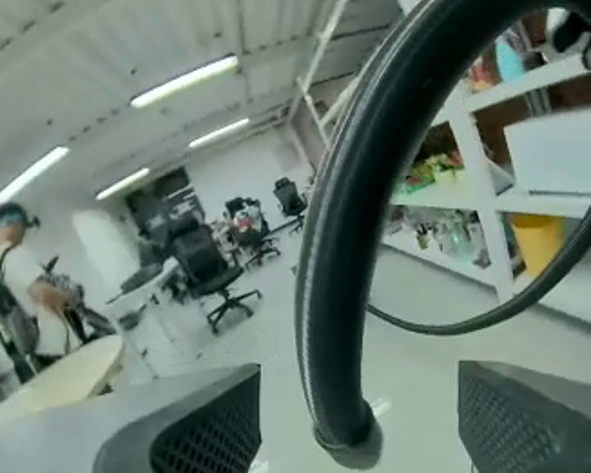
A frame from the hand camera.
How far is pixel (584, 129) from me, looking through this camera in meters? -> I'd estimate 0.47 m.
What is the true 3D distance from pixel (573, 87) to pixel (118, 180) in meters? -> approx 6.63 m
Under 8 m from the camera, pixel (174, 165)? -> yes
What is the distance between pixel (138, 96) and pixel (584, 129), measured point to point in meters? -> About 3.58 m, straight-line.
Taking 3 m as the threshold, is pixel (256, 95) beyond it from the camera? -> yes
